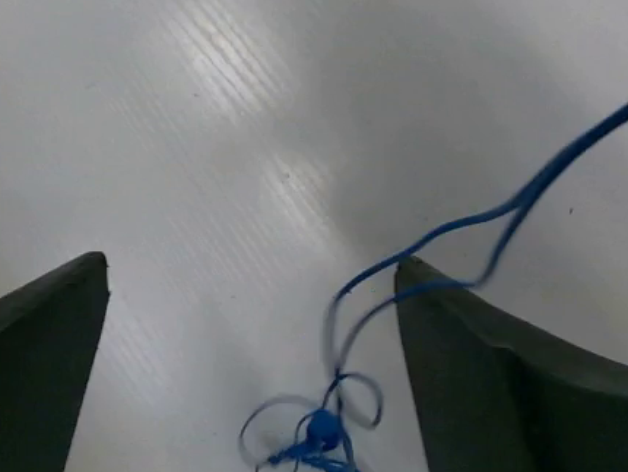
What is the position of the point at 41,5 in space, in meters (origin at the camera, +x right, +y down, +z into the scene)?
(-0.150, -0.127, 0.296)

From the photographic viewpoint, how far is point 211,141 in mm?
288

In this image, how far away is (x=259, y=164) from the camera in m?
0.286

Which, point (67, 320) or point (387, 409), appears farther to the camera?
point (387, 409)

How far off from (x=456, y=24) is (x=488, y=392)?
0.239m

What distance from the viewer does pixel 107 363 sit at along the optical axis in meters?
0.285

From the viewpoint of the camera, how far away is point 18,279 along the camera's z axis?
0.289 metres

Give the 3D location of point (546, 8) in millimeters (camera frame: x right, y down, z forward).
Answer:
(115, -113, 283)

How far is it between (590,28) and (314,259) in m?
0.176

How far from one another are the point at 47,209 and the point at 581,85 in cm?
27.5

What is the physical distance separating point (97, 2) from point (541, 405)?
11.94 inches

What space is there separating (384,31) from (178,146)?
12.0cm

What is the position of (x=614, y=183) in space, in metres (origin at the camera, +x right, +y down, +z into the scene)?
(0.141, -0.025, 0.278)

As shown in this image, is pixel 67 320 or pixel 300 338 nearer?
pixel 67 320

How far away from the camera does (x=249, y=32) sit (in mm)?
290

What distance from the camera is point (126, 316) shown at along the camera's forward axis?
0.286 meters

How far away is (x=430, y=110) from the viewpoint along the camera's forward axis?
283 millimetres

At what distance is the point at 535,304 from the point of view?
0.909 ft

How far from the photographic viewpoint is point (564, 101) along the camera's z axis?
0.281 m

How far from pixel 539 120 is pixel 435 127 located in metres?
0.049
